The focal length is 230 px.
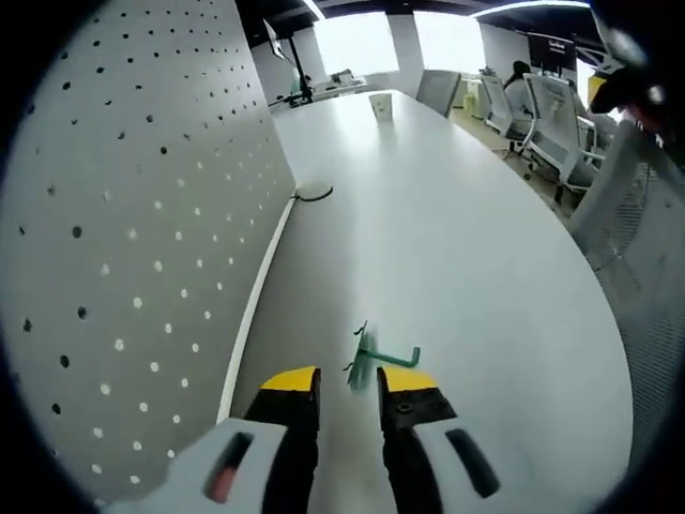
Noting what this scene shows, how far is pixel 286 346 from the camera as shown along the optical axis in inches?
6.36

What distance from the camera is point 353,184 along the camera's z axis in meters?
0.309

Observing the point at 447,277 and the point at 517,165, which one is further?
the point at 517,165

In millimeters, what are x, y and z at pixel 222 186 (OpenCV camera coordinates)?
(-102, -61, 159)

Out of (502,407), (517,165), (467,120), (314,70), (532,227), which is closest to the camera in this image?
(502,407)

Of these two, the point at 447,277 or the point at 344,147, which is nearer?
the point at 447,277

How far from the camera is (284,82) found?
364.3cm

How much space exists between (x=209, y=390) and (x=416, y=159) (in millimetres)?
403

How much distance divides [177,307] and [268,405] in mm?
84

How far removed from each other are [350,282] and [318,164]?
29.1cm

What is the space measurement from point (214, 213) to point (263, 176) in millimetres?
100

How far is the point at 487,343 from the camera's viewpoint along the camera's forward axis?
0.129 m

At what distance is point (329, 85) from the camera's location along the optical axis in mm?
2824

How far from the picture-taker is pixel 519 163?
1583 mm

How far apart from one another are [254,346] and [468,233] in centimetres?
22.3

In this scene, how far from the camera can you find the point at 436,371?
127 mm

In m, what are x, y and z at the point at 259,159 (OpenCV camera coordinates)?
(-0.095, -0.113, 0.218)

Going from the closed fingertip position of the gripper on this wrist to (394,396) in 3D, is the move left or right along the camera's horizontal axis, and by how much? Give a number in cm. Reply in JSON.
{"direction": "right", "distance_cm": 2.1}

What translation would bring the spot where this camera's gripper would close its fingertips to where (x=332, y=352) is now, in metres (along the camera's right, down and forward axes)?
(-0.007, 0.014, 0.028)

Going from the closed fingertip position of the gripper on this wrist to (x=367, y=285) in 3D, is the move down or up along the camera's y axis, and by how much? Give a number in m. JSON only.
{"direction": "up", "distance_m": 0.031}

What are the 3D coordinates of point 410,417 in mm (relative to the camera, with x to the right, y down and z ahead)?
(21, 52, 60)

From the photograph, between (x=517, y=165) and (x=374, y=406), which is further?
(x=517, y=165)

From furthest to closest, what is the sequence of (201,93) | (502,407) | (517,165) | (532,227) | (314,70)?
(314,70) → (517,165) → (532,227) → (201,93) → (502,407)

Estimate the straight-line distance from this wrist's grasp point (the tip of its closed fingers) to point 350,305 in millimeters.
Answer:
55

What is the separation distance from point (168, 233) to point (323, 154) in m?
0.387

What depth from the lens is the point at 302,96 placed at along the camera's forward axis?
1.527 metres

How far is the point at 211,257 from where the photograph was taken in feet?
0.475
